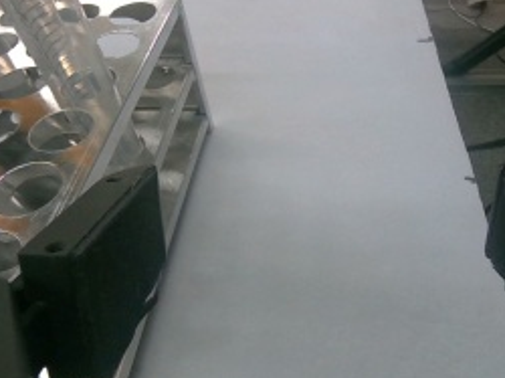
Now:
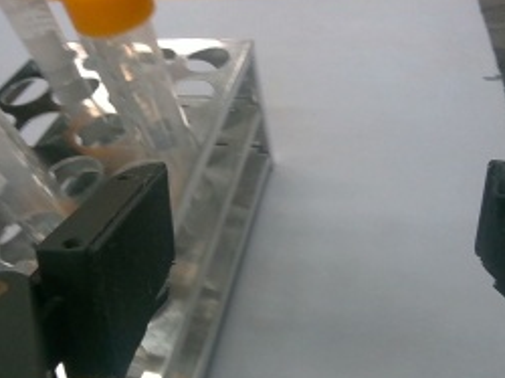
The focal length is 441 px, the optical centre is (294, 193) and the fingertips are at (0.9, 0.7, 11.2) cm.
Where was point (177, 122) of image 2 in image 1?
[100, 74]
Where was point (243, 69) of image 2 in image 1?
[170, 22]
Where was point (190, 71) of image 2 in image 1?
[114, 25]
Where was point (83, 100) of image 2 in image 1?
out of view
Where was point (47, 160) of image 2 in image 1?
out of view
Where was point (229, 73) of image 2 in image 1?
[155, 26]
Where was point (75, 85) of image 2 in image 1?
out of view
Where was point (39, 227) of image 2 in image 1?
out of view
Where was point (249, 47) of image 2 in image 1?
[177, 2]
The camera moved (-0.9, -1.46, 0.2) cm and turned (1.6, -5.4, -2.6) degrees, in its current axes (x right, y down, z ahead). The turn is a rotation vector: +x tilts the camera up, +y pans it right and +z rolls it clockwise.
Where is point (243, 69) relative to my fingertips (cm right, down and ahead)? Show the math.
Match in image 1: (170, 22)
Lens distortion: small
Corrected for the turn = (170, 22) rotated by (-1.6, 5.4, 2.6) degrees = (222, 35)
Shift in y = 35 − 69 = -34 px
Pixels from centre = 35 − 193 = -158 px
Depth = (focal length × move down − pixels from centre × move ahead) ÷ shift = (441 × (-1.46) − (-158) × 0.2) ÷ (-34) = (-643.86 − (-31.6)) ÷ (-34) = -612.26 ÷ (-34) = 18.0 cm
Right of the camera = (x − centre x) × depth ÷ focal length = (243 − 294) × 18.0 ÷ 441 = -2.1 cm
Down from the camera = (y − centre y) × depth ÷ focal length = (69 − 193) × 18.0 ÷ 441 = -5.1 cm
Offset = (right, down, depth) − fingertips = (-2.1, -5.1, 18.0) − (0.9, 0.7, 11.2) = (-3.0, -5.8, 6.8) cm
Is that point where the fingertips would close? no
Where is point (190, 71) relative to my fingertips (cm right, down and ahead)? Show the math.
Match in image 1: (114, 25)
Lens distortion: small
Corrected for the turn = (114, 25) rotated by (-1.6, 5.4, 2.6) degrees = (169, 37)
Shift in y = 37 − 71 = -34 px
Pixels from centre = 37 − 193 = -156 px
Depth = (focal length × move down − pixels from centre × move ahead) ÷ shift = (441 × (-1.46) − (-156) × 0.2) ÷ (-34) = (-643.86 − (-31.2)) ÷ (-34) = -612.66 ÷ (-34) = 18.0 cm
Right of the camera = (x − centre x) × depth ÷ focal length = (190 − 294) × 18.0 ÷ 441 = -4.2 cm
Down from the camera = (y − centre y) × depth ÷ focal length = (71 − 193) × 18.0 ÷ 441 = -5.0 cm
Offset = (right, down, depth) − fingertips = (-4.2, -5.0, 18.0) − (0.9, 0.7, 11.2) = (-5.1, -5.7, 6.8) cm
Is that point where the fingertips would close? no
